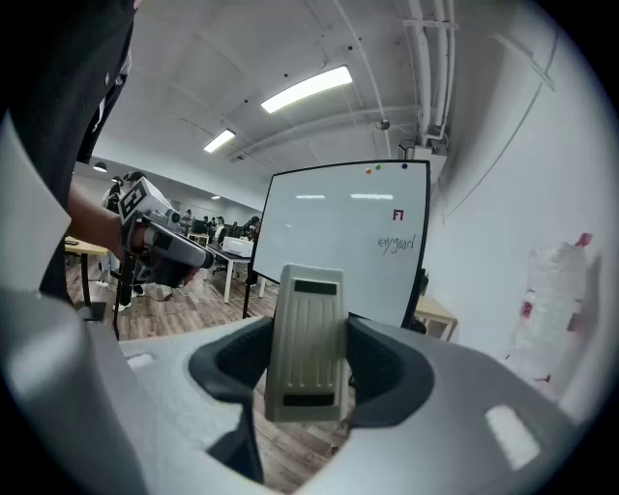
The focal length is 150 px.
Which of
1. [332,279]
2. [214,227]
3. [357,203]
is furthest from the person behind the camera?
[214,227]

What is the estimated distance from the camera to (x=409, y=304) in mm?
600

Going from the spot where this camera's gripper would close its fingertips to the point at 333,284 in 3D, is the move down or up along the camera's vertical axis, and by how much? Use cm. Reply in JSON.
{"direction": "up", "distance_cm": 2.6}

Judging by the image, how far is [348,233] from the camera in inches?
32.42

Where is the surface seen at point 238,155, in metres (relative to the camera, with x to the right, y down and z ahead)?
(-2.238, -2.876, 3.842)

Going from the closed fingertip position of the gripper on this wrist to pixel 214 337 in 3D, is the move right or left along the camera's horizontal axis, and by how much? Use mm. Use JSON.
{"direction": "left", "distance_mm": 37}

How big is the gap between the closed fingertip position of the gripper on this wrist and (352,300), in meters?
0.733

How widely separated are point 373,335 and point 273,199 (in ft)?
4.301

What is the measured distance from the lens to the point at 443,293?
1.880 meters

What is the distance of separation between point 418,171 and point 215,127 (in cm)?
419.2

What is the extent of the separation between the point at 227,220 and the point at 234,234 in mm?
1966

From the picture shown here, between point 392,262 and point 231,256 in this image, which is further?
point 231,256

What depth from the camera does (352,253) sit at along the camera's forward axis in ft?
2.611

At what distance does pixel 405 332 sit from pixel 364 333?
0.023 meters

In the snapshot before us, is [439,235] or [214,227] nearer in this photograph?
[439,235]

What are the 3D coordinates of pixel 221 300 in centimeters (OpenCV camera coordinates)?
(-150.1, 87.6, 216.3)

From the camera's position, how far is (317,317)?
0.094 m

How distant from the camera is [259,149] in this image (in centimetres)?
359.1

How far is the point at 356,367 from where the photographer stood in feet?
0.240

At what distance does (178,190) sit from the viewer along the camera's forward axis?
350.5 centimetres

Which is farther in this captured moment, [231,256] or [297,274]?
[231,256]

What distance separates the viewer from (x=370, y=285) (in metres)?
0.719

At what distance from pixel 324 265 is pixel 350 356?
0.803 m

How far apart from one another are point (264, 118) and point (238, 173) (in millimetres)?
2519

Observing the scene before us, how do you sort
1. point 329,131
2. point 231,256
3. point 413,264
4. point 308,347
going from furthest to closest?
point 329,131 > point 231,256 > point 413,264 > point 308,347

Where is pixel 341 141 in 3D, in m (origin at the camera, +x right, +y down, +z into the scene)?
(0.693, -2.370, 2.821)

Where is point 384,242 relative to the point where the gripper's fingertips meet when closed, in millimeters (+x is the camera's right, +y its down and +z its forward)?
(385, -82, 601)
